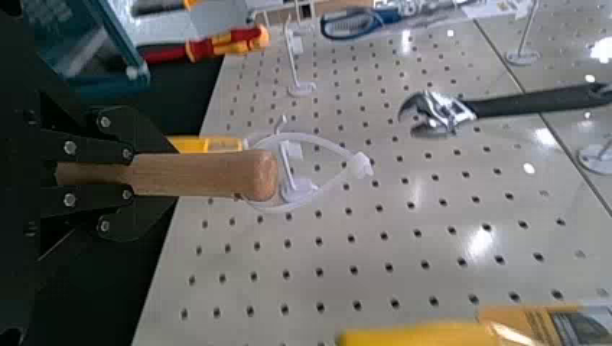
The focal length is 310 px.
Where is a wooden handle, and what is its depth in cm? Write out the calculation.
Position in the image: (228, 175)
Edge pixels: (57, 175), (276, 175)
Size in the image = 276 - 57 = 219 px
Actual size ≈ 8.1 cm
Distance = focal length * actual size / size in the image = 310 * 8.1 / 219 = 11.5 cm
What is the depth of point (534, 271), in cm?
23.7
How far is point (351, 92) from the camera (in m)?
0.409
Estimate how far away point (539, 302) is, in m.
0.224
